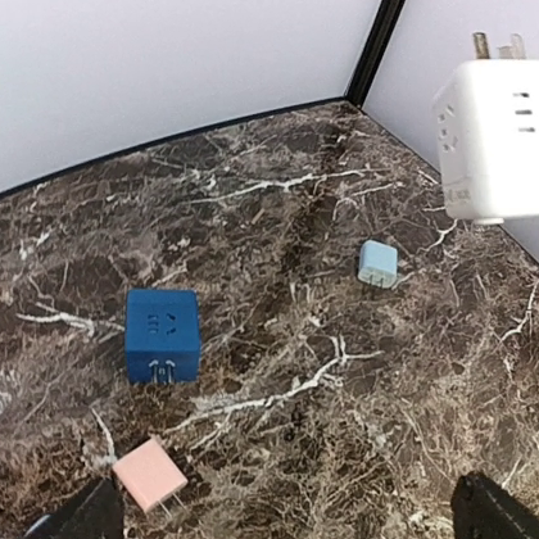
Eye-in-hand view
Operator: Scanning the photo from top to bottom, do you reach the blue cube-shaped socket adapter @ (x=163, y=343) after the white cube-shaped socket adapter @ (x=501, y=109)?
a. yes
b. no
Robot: a
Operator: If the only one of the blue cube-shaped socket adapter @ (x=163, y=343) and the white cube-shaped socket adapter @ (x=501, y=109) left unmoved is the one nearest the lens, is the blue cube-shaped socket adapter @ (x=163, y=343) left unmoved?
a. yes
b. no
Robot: b
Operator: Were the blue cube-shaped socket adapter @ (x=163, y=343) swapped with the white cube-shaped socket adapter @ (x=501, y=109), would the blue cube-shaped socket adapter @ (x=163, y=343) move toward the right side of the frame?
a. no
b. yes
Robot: b
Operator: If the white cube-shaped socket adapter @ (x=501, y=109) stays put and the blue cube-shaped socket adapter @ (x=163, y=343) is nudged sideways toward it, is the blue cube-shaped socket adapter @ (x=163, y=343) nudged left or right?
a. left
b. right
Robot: b
